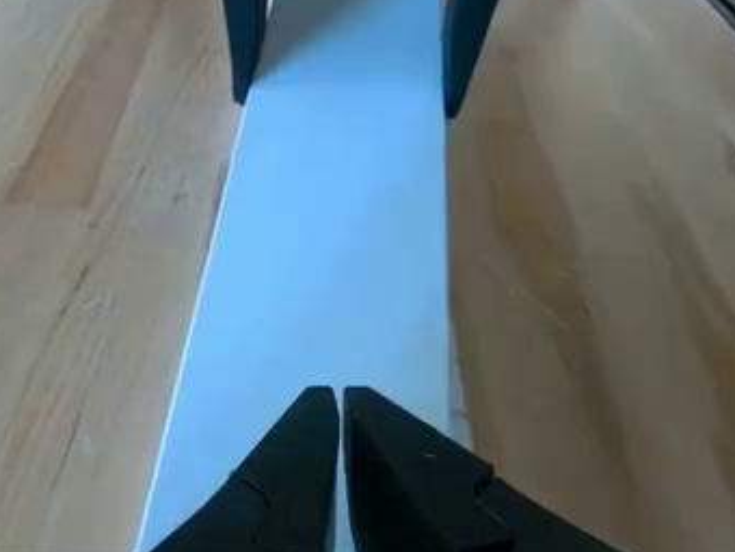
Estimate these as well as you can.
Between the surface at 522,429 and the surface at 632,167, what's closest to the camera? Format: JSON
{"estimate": "surface at 522,429"}

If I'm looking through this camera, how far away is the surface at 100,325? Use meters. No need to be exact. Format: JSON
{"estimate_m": 0.20}

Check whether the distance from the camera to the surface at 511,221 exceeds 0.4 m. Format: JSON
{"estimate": false}

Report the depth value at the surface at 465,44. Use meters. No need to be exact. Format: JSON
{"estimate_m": 0.18}

